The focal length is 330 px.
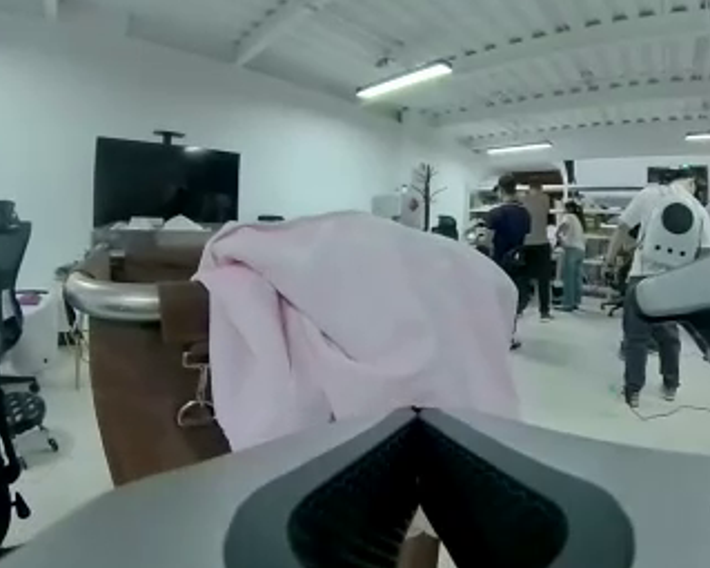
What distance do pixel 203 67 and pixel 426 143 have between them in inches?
134.11

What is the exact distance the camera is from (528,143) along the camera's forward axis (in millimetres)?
4344

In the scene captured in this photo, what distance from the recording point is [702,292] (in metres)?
0.129

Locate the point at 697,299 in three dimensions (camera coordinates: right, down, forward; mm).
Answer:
(189, 16, 131)

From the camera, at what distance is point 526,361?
8.322ft

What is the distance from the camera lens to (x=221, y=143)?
313.4 centimetres

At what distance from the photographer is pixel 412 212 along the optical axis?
403.1cm

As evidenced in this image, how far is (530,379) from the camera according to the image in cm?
223.4

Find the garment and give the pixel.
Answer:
(346,321)

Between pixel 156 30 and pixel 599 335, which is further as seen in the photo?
pixel 599 335

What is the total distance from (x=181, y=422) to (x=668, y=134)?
5940 millimetres

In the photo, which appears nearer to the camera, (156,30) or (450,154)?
(156,30)

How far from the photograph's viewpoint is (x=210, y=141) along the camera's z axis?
306.3cm

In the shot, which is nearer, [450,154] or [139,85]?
[139,85]

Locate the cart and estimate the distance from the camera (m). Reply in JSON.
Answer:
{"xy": [136, 388], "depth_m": 0.232}

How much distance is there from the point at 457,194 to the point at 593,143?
2427 mm

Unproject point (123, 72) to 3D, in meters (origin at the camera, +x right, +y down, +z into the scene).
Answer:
(-2.116, -1.745, 2.384)

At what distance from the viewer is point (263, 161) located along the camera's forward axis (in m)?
3.468

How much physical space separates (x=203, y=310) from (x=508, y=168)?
18.367ft
